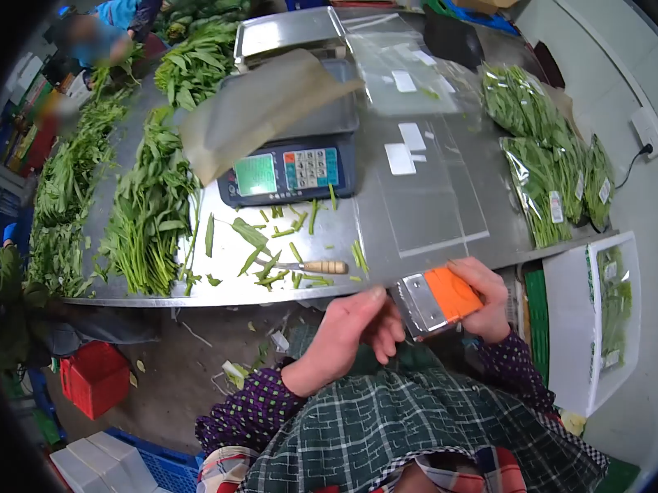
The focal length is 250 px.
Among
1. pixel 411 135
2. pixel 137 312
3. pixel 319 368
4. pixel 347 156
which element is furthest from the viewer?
pixel 137 312

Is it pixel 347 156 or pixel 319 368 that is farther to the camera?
pixel 347 156

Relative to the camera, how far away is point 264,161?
519mm

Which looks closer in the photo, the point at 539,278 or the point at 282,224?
the point at 282,224

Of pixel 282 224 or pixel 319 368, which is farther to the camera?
pixel 282 224

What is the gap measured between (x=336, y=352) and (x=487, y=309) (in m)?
0.184

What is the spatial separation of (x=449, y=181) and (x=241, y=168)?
0.500 metres

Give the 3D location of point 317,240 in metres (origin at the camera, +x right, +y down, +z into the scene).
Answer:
(-0.025, -0.014, 0.559)

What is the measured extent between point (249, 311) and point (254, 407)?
3.787ft

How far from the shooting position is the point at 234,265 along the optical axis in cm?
55.3

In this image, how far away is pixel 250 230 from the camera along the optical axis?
56.2 cm

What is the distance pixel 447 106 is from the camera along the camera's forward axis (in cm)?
62.6

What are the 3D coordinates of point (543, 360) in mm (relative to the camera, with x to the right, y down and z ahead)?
(807, 457, 629)

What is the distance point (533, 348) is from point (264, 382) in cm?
101.6

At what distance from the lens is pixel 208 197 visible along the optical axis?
0.593 meters

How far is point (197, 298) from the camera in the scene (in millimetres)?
530

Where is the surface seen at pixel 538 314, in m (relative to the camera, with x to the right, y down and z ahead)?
(0.765, 0.264, 0.669)

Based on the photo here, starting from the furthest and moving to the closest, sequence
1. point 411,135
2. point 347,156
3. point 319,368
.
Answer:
point 411,135
point 347,156
point 319,368

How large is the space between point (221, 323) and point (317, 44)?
1403mm

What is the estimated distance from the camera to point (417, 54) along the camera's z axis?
2.220ft

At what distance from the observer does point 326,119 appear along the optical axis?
46.4 cm

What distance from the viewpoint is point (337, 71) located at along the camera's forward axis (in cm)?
49.5

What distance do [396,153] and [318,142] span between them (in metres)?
0.219
